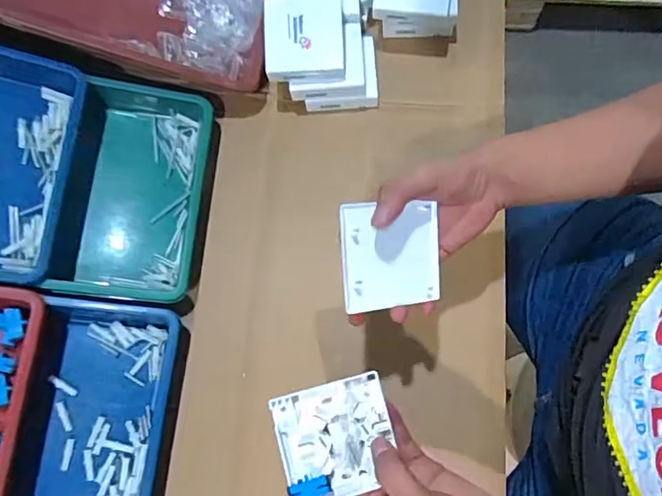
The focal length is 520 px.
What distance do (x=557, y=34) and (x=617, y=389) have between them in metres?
1.456

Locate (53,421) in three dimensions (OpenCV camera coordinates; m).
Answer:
(-0.269, 0.171, 0.523)

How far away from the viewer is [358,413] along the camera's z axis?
1.328ft

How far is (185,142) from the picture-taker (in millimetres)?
626

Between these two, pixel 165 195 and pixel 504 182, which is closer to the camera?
pixel 504 182

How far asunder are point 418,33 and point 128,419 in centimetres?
55.1

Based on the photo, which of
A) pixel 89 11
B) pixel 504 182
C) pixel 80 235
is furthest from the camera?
pixel 89 11

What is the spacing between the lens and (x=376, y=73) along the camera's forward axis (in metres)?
0.621

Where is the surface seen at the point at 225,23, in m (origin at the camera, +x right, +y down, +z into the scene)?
(-0.124, -0.267, 0.661)

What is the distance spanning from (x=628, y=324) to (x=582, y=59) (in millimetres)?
1453

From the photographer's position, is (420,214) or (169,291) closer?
(420,214)

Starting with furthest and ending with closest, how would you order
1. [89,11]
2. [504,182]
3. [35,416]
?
[89,11]
[35,416]
[504,182]

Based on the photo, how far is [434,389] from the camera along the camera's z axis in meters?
0.526

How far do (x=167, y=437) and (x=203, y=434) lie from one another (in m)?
0.061

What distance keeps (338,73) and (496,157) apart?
0.785 ft

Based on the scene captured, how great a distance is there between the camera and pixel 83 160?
593 millimetres

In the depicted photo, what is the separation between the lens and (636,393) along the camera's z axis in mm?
301

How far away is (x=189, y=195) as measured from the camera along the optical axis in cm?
61.3

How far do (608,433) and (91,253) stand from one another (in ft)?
1.676

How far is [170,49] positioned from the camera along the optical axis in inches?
25.16

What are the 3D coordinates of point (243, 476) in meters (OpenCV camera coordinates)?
(-0.097, 0.256, 0.576)

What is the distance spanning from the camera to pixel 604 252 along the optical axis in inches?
19.85

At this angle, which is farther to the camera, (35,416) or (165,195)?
(165,195)
